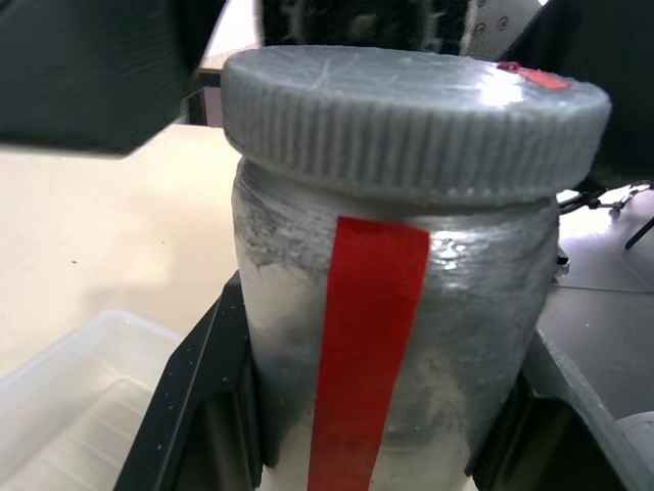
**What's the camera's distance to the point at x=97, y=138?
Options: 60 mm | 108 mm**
60 mm

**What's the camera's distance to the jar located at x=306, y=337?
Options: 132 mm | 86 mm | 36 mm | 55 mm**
55 mm

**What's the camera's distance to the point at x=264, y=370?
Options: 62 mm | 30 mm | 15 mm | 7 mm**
62 mm

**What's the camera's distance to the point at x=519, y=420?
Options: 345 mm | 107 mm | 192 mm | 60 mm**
60 mm

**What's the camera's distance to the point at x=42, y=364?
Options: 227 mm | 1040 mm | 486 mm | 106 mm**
227 mm

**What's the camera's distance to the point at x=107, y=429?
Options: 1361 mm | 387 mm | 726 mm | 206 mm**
206 mm

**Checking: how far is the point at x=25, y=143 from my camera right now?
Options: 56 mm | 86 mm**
56 mm

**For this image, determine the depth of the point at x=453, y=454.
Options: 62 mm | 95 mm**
62 mm

